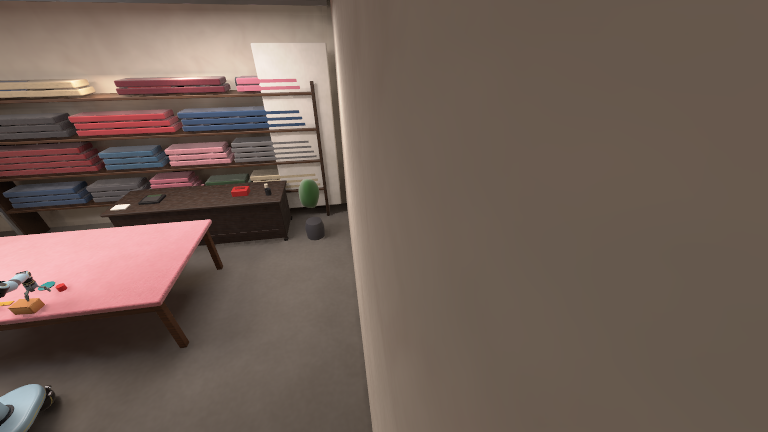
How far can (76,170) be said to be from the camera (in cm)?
398.6

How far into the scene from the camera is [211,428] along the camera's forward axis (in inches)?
91.36

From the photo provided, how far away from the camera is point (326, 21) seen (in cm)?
385.3

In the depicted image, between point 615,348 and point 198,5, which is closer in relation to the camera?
point 615,348

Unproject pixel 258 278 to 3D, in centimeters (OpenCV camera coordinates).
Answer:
(-167.7, 83.5, 374.8)

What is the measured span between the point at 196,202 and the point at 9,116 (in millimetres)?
2483

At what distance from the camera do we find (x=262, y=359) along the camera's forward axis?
2.814 meters

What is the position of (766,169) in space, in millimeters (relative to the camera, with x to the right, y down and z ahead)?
(66, -8, 48)

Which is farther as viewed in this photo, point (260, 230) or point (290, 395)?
point (260, 230)

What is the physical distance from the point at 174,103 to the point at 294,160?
1.831 meters

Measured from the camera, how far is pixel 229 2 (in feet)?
11.291

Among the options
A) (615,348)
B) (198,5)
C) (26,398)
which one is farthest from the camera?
(198,5)

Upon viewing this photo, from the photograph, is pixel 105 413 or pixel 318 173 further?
pixel 318 173

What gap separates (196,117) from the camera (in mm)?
3881

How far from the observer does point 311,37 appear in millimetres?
3922

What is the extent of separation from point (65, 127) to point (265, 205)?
2.748 metres

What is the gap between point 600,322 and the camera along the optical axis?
0.274 ft

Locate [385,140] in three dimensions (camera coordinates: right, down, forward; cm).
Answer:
(0.2, -11.5, 42.8)

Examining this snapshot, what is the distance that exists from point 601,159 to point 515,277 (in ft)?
0.206

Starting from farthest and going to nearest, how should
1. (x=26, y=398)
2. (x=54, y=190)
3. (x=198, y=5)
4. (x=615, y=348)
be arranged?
(x=54, y=190)
(x=198, y=5)
(x=26, y=398)
(x=615, y=348)

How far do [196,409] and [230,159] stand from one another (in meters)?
3.211

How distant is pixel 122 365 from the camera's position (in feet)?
9.060

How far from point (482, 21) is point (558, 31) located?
5.5cm
